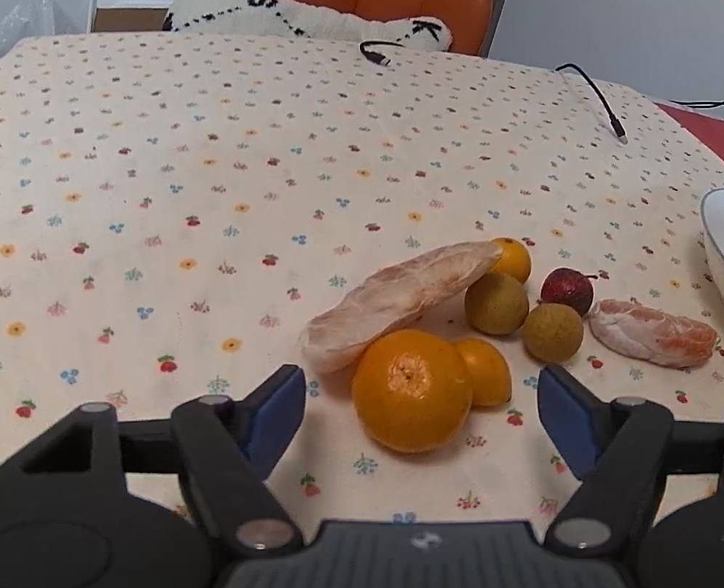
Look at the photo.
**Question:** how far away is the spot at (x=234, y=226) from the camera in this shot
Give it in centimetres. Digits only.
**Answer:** 25.1

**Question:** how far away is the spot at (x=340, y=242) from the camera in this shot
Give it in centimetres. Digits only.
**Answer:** 25.7

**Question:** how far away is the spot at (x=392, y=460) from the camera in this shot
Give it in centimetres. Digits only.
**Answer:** 17.5

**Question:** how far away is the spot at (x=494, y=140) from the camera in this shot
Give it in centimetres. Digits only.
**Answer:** 37.7

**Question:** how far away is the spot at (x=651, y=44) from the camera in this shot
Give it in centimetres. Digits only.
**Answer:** 106.8

